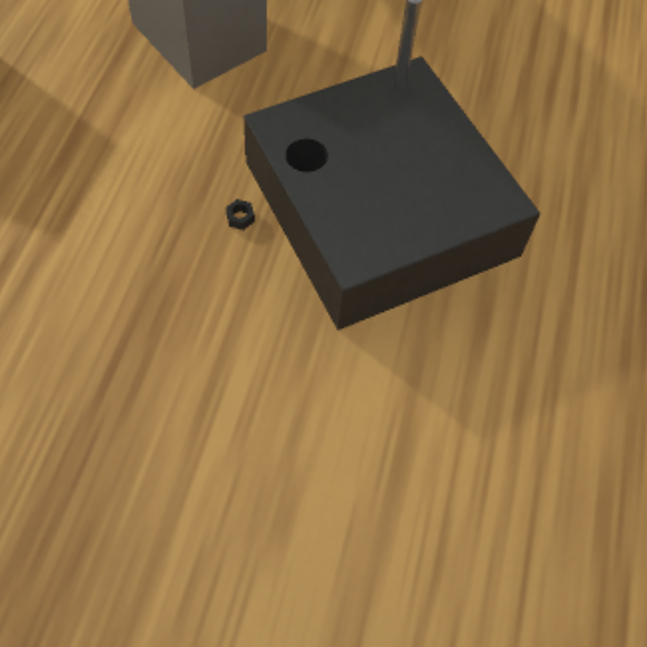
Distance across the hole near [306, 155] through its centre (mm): 15 mm
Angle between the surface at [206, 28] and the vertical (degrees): 0°
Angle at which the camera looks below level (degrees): 62°
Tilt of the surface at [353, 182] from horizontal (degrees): 0°
